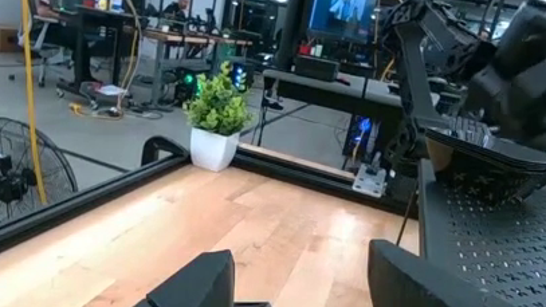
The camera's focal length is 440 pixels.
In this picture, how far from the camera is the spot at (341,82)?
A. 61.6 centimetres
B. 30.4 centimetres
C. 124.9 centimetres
C
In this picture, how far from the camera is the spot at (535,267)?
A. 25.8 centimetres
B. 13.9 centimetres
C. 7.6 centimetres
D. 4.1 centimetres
A
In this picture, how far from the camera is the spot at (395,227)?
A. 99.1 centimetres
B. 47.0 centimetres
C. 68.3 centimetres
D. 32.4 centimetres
C
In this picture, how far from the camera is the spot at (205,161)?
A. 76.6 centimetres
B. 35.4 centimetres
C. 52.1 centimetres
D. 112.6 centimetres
A
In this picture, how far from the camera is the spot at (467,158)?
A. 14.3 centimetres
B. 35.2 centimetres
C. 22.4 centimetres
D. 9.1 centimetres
B
